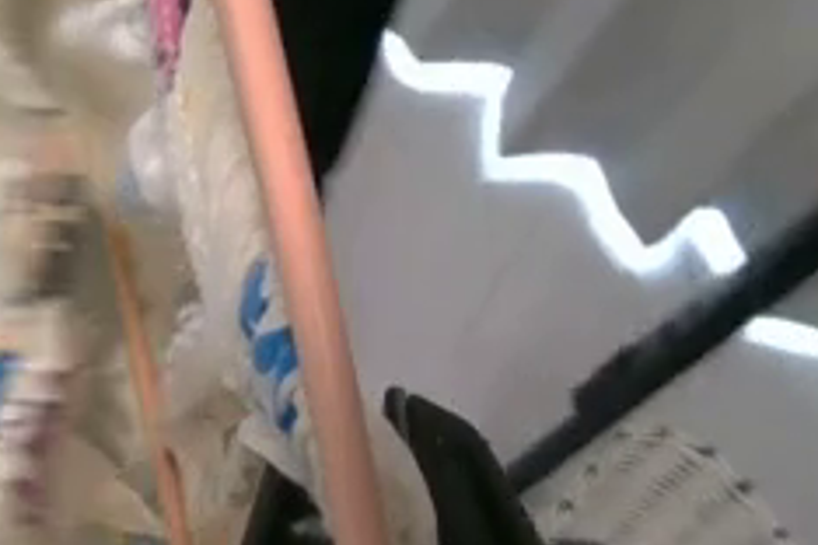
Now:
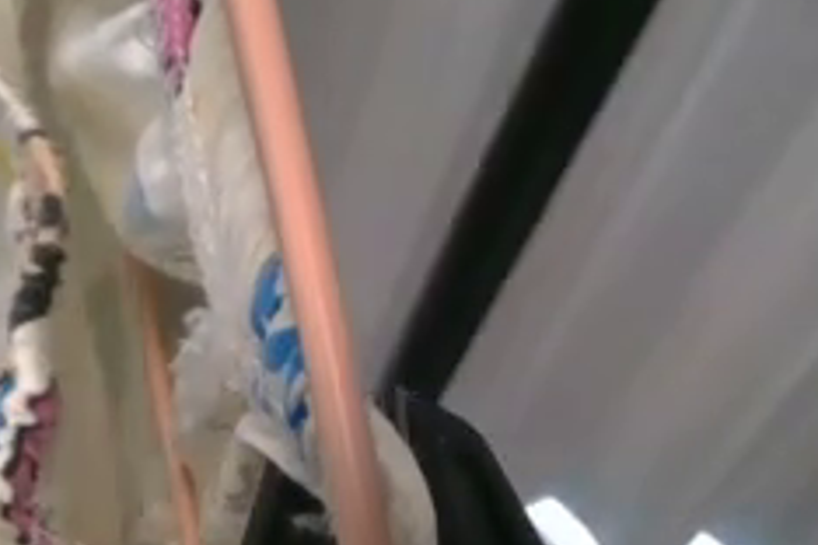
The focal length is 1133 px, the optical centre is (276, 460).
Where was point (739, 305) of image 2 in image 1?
out of view
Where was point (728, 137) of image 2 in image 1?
out of view
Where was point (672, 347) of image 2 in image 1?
out of view
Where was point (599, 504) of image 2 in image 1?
out of view
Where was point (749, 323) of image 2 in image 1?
out of view
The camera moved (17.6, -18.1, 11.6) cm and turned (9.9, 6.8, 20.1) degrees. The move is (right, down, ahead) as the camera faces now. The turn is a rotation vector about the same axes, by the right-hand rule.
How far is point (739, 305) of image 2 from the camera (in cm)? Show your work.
In image 1: out of view, so can't triangulate
Estimated depth ≈ 109.7 cm
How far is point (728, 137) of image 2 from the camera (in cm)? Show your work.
In image 1: out of view, so can't triangulate
Estimated depth ≈ 95.2 cm
